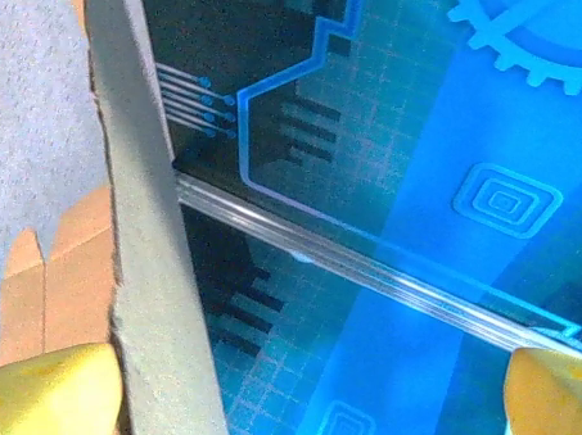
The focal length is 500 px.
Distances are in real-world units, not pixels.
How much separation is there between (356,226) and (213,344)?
0.992 ft

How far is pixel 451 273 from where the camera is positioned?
814 mm

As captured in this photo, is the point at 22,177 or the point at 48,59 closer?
the point at 48,59

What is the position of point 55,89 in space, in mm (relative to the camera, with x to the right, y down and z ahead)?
(-273, -150, 578)

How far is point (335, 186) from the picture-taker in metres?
0.777

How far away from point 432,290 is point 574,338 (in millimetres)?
233

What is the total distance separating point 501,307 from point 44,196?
708 mm

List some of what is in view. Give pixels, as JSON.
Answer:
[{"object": "paper box", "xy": [138, 204]}]

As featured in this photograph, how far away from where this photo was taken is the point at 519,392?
0.089 metres

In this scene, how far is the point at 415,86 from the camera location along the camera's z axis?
566 millimetres

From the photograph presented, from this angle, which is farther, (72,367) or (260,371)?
(260,371)

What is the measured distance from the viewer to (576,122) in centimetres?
50.9

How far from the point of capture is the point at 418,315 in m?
0.864

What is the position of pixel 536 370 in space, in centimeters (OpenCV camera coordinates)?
(4.0, 2.5, 8.2)

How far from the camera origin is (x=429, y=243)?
2.554 ft

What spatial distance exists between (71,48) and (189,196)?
1.380ft

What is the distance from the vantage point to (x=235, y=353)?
32.36 inches

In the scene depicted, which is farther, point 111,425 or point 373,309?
point 373,309
